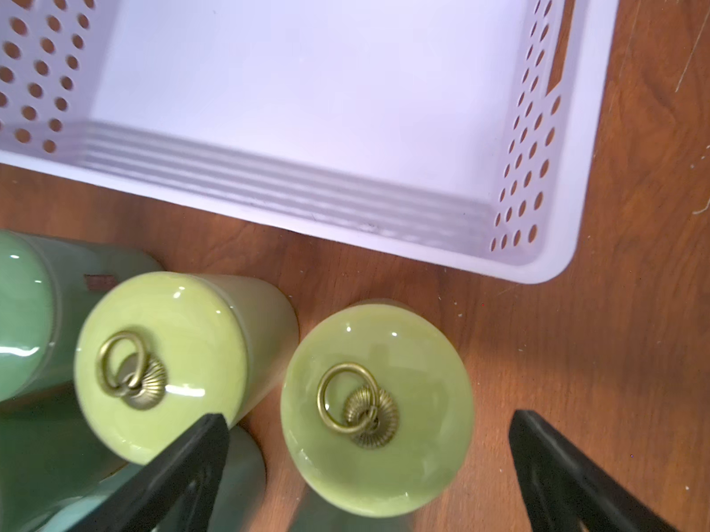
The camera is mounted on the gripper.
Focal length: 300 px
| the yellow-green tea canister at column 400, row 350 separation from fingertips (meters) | 0.029 |
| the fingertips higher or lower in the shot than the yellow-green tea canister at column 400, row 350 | lower |
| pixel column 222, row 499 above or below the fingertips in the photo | below |
